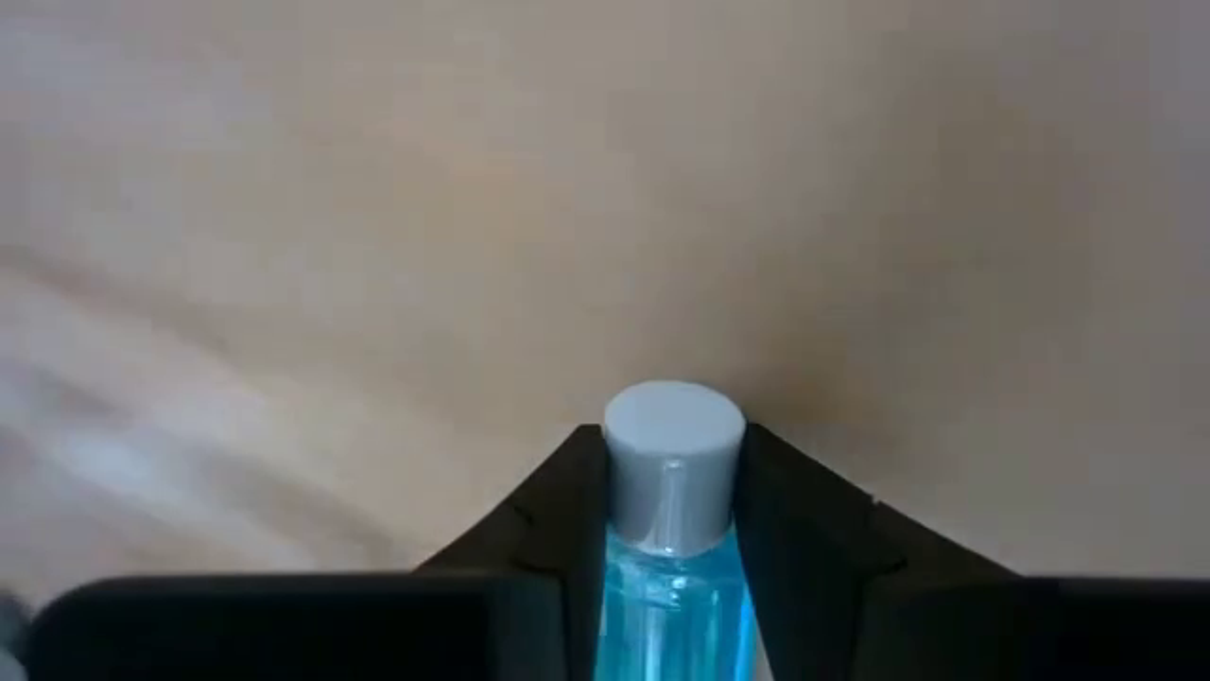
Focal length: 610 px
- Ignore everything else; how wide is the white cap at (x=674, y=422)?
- 1.9 cm
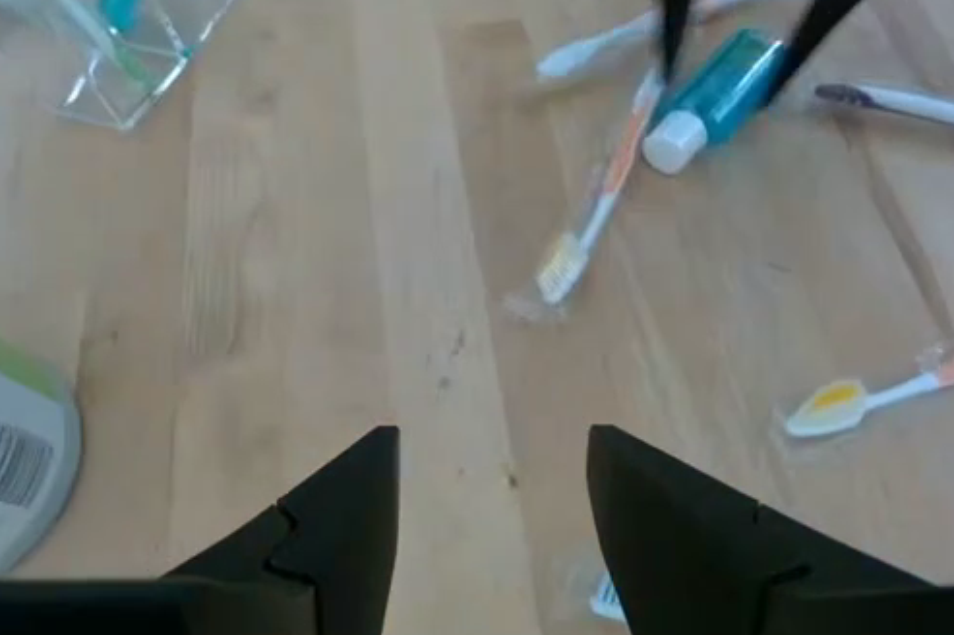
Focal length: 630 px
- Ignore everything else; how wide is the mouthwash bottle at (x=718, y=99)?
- 3.3 cm
